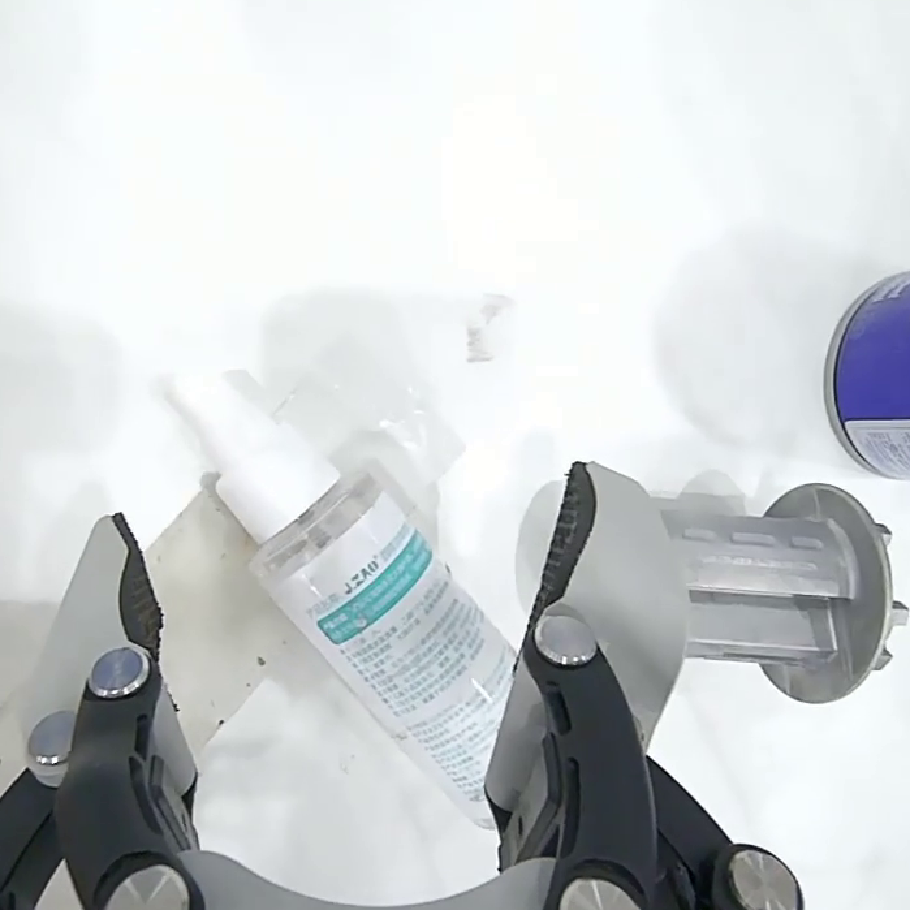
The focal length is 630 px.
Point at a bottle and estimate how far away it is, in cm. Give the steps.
Location: (343, 561)
Edge pixels: (301, 630), (416, 530)
Size in pixels = √((416 - 301)² + (630 - 530)²) = 152 px
Real size ≈ 3.7 cm
Distance = focal length × real size / size in pixels = 630 × 3.7 / 152 = 15.3 cm
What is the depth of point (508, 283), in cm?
17.6
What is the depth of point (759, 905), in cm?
6.6
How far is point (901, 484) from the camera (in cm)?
19.6
